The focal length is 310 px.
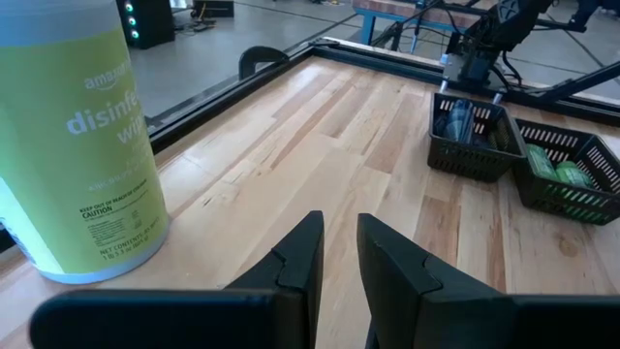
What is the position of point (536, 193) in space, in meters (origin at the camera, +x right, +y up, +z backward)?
(0.259, -0.019, -0.358)

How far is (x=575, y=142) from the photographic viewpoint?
436 mm

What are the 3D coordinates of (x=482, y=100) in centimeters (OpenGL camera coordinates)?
(34.8, 15.6, -63.4)

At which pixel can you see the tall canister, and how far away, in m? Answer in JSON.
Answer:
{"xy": [73, 145], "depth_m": 0.181}

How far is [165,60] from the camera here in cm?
302.7

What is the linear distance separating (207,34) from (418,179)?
13.407 ft

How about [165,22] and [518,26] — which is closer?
[518,26]

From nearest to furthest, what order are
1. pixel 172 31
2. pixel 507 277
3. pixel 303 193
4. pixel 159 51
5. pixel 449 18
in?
pixel 507 277 < pixel 303 193 < pixel 449 18 < pixel 159 51 < pixel 172 31

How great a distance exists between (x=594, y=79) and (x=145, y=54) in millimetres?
3493

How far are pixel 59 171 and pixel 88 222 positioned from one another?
45mm

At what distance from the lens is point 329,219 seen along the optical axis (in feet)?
1.09

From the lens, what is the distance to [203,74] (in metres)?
2.82

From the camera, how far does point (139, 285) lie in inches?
9.89

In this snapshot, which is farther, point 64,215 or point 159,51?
point 159,51

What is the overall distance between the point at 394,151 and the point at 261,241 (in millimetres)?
246

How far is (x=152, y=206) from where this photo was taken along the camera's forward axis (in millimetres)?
253

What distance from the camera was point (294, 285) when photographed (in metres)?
0.06

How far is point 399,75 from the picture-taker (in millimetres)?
707
